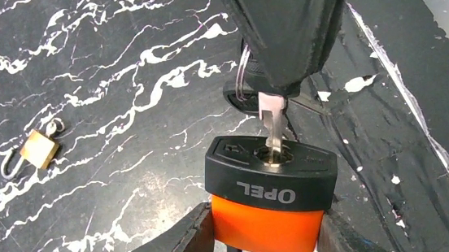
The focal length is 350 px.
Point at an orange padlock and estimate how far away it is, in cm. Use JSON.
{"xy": [264, 223], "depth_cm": 12.5}
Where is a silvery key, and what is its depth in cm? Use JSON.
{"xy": [272, 129], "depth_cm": 12.0}
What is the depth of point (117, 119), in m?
0.366
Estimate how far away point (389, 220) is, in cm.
28.3
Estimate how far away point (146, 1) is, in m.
0.386
